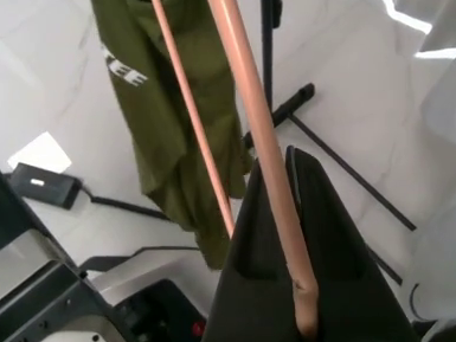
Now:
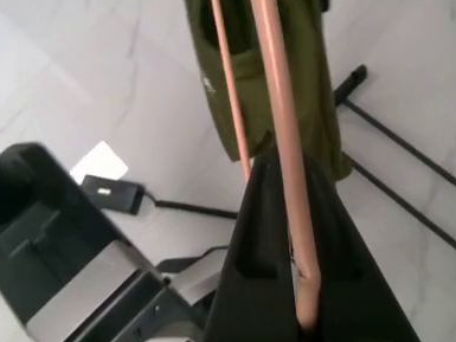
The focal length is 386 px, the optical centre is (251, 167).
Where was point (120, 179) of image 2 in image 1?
[61, 172]
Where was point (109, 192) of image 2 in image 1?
[43, 183]
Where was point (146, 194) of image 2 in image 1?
[82, 189]
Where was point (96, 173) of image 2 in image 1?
[32, 163]
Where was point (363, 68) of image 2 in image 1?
[310, 86]
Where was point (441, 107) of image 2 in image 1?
[378, 130]
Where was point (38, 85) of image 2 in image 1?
out of view
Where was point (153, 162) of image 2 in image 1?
[94, 156]
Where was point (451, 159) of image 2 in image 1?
[383, 180]
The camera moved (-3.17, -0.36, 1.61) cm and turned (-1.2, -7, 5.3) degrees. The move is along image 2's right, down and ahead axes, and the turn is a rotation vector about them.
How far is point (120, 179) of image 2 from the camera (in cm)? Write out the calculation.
Match in image 1: (61, 172)
Lens distortion: small
With the camera's turn undone = (61, 172) rotated by (1.2, 7, -5.3) degrees = (117, 178)
Shift in x = 117 - 120 = -3 px, too small to triangulate
Depth by eye ≈ 126.8 cm
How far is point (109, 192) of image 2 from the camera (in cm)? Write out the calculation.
Match in image 1: (43, 183)
Lens distortion: small
With the camera's turn undone = (43, 183) rotated by (1.2, 7, -5.3) degrees = (102, 190)
Shift in x = 102 - 109 = -7 px, too small to triangulate
Depth by eye ≈ 122.7 cm
